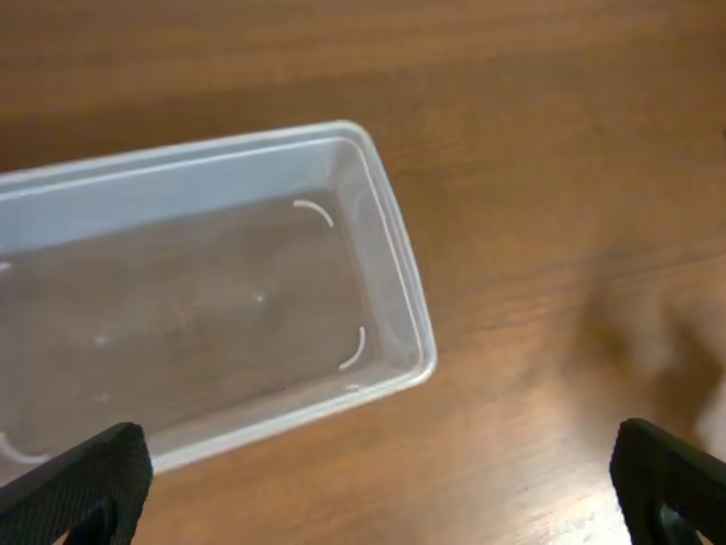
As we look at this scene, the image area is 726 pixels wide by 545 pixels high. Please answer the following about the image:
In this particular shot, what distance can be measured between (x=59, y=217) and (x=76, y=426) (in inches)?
5.92

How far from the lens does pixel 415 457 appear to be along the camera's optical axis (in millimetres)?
404

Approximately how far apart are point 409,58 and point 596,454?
417 millimetres

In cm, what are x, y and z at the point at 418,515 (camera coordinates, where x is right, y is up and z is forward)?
(4.5, -19.7, 39.6)

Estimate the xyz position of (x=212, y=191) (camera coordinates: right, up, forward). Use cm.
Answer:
(-11.3, 6.1, 37.5)

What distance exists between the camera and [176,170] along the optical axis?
323 millimetres

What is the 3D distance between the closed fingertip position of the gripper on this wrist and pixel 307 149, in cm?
28.2

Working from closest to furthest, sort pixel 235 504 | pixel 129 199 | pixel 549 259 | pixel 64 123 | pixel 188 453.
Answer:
pixel 188 453 < pixel 129 199 < pixel 235 504 < pixel 64 123 < pixel 549 259

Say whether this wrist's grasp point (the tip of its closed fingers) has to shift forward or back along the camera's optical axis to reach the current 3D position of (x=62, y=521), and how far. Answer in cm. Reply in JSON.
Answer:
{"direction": "back", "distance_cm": 2.2}

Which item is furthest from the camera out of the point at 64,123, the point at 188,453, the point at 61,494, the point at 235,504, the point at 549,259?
the point at 549,259

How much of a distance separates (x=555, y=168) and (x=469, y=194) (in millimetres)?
102

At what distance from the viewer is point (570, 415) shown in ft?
1.44

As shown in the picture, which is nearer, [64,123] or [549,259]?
[64,123]

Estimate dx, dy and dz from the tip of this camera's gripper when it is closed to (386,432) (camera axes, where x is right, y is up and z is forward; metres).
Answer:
(0.016, -0.098, 0.309)

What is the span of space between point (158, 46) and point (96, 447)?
441 mm

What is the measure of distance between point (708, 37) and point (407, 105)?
411mm

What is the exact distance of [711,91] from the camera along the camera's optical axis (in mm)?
557

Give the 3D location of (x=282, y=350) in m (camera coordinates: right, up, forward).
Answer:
(-0.065, -0.063, 0.401)

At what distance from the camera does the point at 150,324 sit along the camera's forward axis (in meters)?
0.39

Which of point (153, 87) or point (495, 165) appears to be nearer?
point (153, 87)

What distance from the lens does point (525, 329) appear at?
447 mm

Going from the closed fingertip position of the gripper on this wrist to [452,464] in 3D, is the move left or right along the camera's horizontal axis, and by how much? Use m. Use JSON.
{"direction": "right", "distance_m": 0.073}

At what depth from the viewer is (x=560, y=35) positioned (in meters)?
0.53

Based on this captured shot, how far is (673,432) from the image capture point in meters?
0.46

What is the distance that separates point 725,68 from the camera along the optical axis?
1.866 ft

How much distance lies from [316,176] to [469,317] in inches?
7.16
